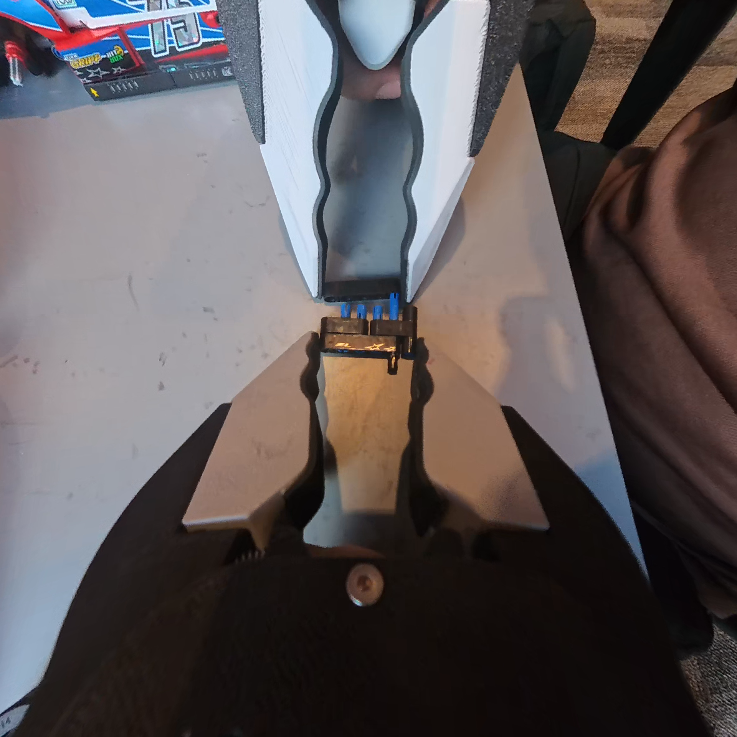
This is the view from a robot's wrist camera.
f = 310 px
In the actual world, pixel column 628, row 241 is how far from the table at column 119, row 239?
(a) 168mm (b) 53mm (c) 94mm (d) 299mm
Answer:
(d)
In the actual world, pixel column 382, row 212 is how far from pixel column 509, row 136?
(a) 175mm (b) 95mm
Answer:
(b)
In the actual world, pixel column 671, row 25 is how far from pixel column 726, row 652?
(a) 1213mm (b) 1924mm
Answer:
(a)
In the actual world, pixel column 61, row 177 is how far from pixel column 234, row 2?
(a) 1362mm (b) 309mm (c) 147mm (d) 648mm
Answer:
(c)
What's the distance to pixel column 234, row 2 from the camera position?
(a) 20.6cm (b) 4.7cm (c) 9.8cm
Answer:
(c)
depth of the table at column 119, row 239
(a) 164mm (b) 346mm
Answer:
(a)
